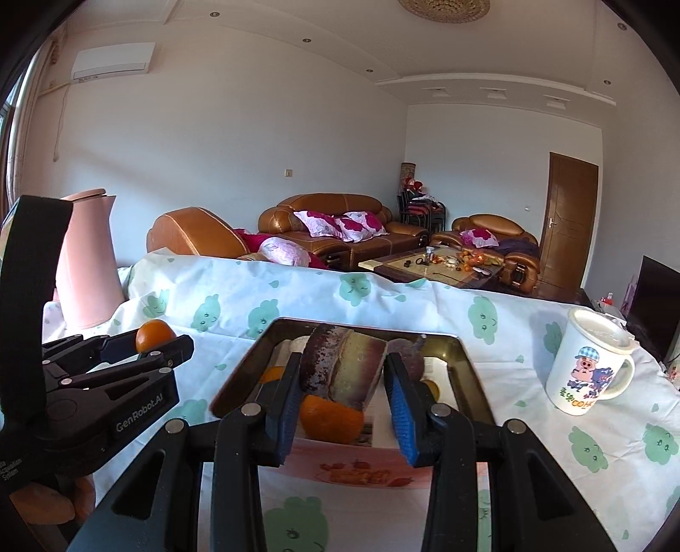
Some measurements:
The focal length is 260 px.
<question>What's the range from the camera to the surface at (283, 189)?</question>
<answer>2.740 metres</answer>
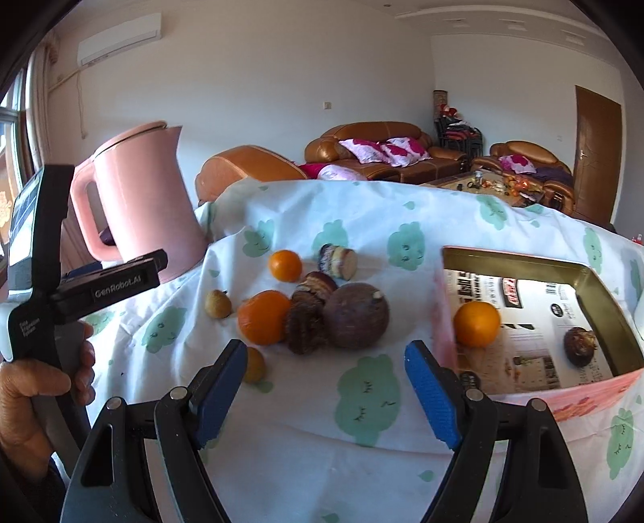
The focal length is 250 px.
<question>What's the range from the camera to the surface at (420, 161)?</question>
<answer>2.473 metres</answer>
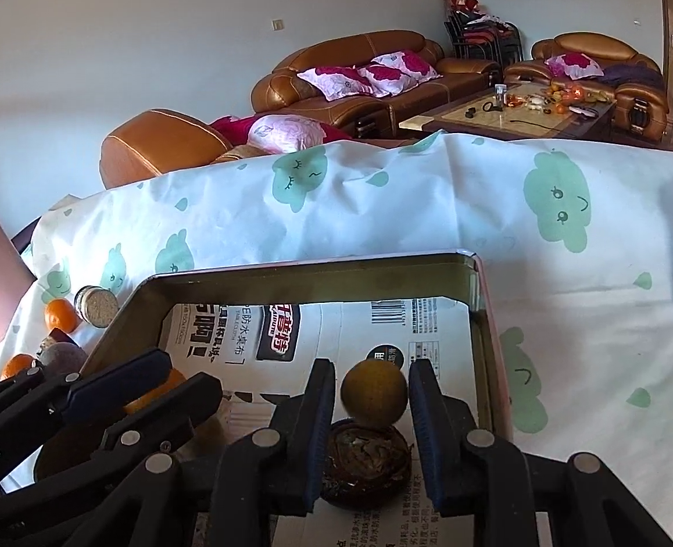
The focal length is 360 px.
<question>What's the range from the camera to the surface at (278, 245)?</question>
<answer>0.245 metres</answer>
